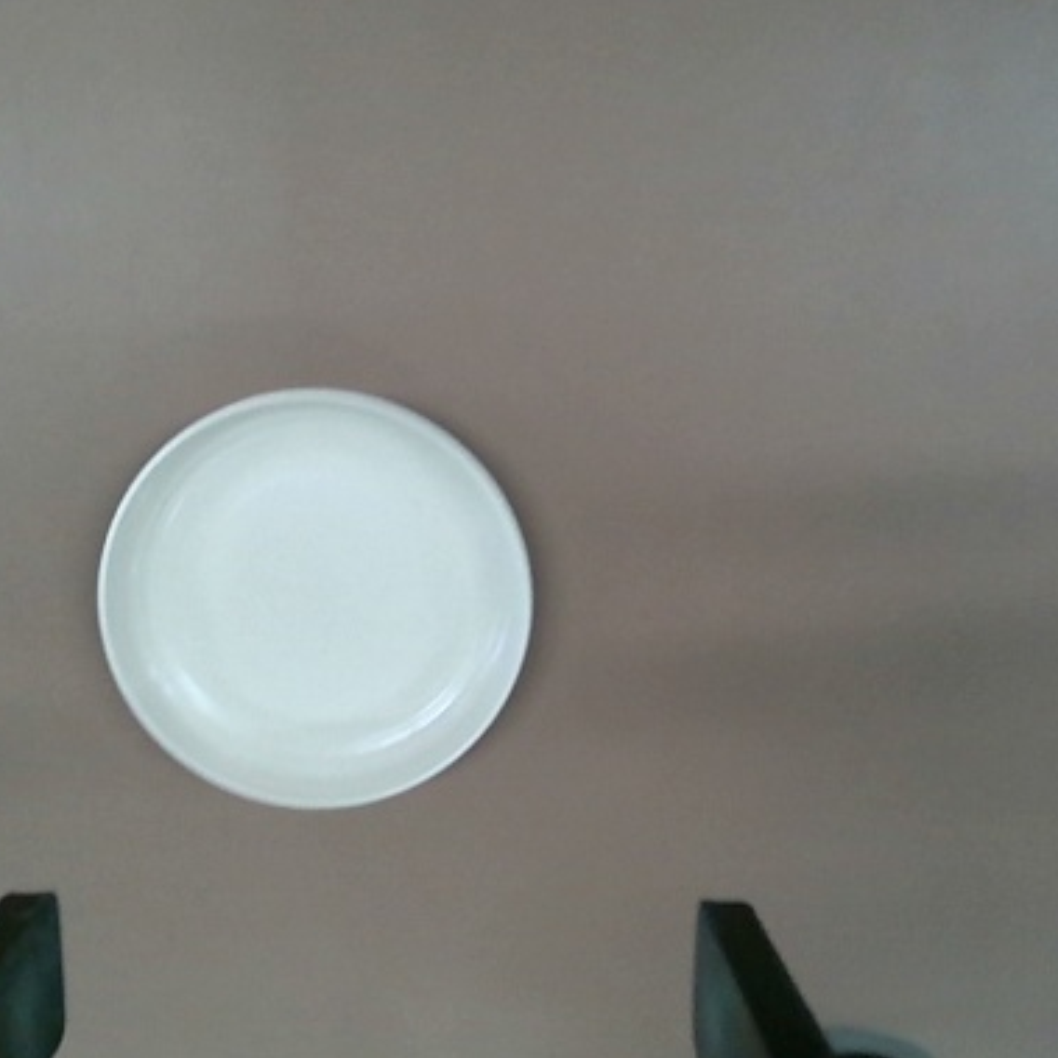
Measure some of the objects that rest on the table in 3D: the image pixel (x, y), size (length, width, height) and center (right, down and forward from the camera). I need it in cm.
1. white plate: [308, 598], [19.8, 19.4, 1.8], [-10.0, 3.5, 50.7] cm

